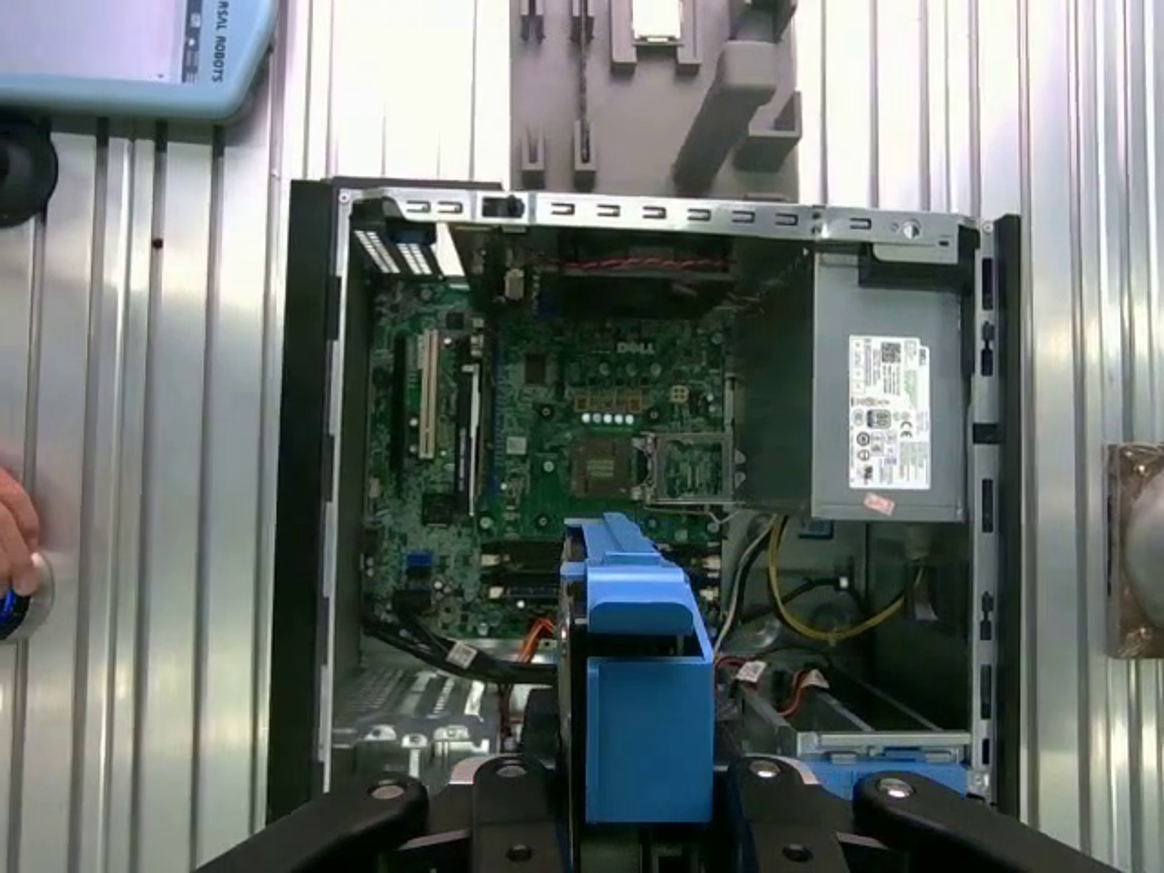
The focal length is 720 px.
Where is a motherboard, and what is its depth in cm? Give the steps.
Position in the image: (519, 419)
Edge pixels: (547, 614), (556, 312)
Apparent span = sqrt((556 - 547)**2 + (614 - 312)**2) = 302 px
Physical span ~ 20.5 cm
Distance = focal length * physical span / apparent span = 720 * 20.5 / 302 = 48.9 cm
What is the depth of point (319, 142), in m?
0.52
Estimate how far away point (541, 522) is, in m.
0.49
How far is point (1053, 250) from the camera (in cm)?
54.5
